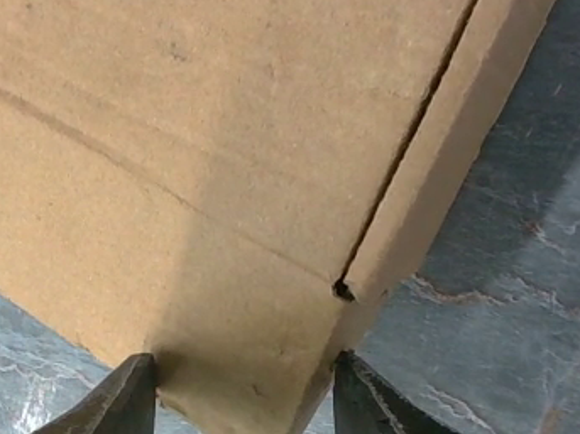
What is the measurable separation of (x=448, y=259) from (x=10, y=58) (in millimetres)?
113

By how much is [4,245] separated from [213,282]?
0.062 metres

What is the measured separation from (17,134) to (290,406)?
8.7cm

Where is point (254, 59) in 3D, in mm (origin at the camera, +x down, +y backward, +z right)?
(-28, -124, -7)

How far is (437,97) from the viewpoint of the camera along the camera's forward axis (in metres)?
0.112

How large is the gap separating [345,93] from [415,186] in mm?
20

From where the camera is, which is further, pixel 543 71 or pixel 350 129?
pixel 543 71

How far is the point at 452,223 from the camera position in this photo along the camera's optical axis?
16.5 cm

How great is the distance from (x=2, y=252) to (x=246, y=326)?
2.77 inches

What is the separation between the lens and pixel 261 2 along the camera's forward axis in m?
0.123

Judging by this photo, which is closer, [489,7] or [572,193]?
[489,7]

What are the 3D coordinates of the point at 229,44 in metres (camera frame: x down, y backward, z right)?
(-0.032, -0.126, -0.011)

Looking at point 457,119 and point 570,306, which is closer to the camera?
point 457,119

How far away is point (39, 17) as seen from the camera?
0.472 feet

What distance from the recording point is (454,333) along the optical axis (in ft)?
0.544

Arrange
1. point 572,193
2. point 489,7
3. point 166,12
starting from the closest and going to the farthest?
1. point 489,7
2. point 166,12
3. point 572,193

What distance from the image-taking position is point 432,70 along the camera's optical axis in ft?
0.368

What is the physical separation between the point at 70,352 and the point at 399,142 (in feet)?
0.491

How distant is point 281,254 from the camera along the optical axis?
126 mm

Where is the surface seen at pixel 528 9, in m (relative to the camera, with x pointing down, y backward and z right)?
(-0.035, -0.117, 0.040)

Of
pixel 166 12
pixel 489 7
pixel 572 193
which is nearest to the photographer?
pixel 489 7

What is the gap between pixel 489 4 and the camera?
108 mm

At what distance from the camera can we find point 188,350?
0.141m
